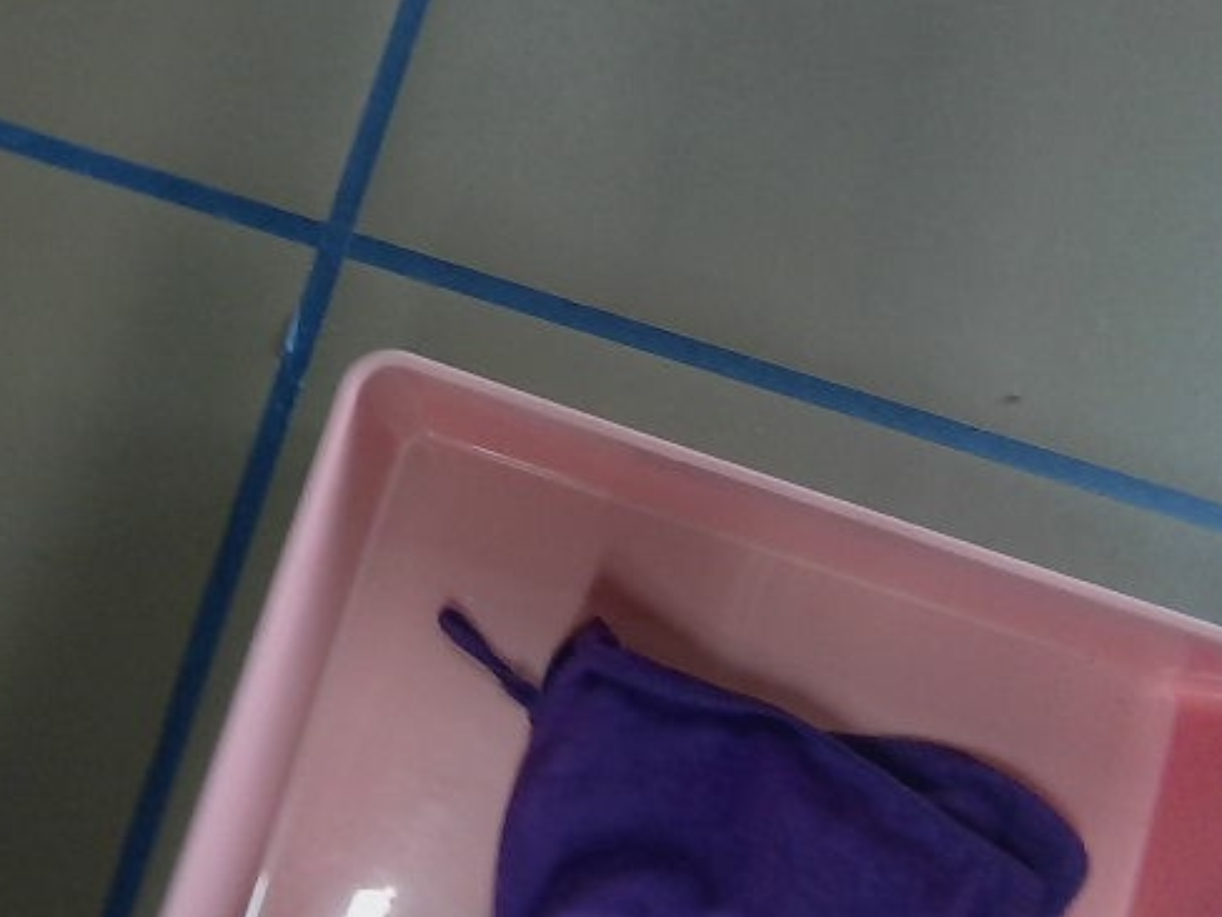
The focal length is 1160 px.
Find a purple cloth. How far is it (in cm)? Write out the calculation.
Position in the image: (737, 880)
Edge pixels: (504, 833), (1073, 833)
Apparent size = 1073 - 504 = 569 px
Real size: about 20.4 cm
Distance = focal length * real size / apparent size = 1160 * 20.4 / 569 = 41.6 cm
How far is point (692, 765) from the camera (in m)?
0.404
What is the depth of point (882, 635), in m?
0.428
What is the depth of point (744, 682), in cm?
42.4
